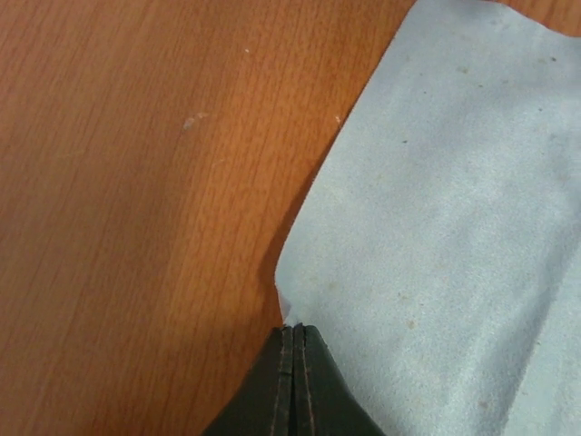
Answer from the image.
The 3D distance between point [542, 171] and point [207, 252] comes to 0.100 meters.
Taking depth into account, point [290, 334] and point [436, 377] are 0.040 meters apart.
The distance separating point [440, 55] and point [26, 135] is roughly 0.140 meters.
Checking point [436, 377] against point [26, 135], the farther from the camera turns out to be point [26, 135].
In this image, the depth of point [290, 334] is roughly 0.091 meters.
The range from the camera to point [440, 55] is 0.112 meters.
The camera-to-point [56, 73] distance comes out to 0.124 meters.
